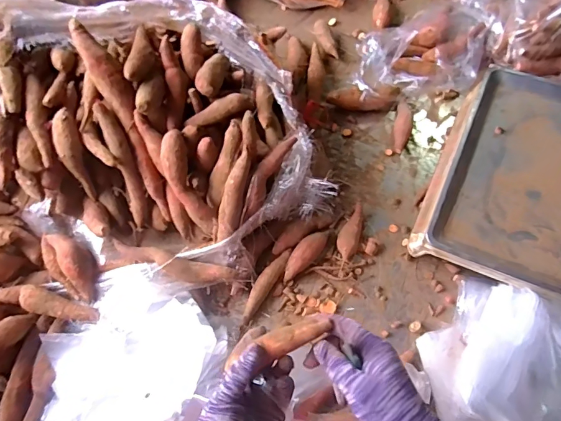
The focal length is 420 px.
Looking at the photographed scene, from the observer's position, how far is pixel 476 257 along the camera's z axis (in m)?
0.560

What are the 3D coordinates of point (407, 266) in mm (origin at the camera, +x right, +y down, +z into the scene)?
(207, 92, 669)

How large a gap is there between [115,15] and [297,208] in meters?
0.398

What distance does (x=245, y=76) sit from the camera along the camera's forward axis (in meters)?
0.655

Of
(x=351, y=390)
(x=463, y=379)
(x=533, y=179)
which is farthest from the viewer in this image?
(x=533, y=179)

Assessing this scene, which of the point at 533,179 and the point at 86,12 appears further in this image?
the point at 86,12

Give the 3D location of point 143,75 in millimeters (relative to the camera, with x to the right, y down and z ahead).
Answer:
(-190, -186, 624)

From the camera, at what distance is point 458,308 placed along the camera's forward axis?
60.8 cm

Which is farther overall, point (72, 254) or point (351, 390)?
point (72, 254)

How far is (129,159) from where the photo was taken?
641mm

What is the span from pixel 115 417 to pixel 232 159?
367mm

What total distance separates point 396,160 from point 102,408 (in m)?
0.586

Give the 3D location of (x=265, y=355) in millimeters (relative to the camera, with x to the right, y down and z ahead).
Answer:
(-14, 140, 397)

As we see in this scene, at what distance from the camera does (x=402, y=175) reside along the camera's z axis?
737 millimetres

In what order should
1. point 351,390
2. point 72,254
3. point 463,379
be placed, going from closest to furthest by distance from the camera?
point 351,390, point 463,379, point 72,254

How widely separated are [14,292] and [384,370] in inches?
23.37

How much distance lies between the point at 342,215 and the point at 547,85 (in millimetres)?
378

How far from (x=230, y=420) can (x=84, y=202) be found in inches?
18.20

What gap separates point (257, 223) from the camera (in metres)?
0.640

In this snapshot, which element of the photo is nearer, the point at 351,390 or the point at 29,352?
the point at 351,390

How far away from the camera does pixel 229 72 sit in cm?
67.4

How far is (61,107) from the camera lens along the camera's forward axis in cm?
65.8

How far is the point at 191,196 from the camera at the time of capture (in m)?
0.622
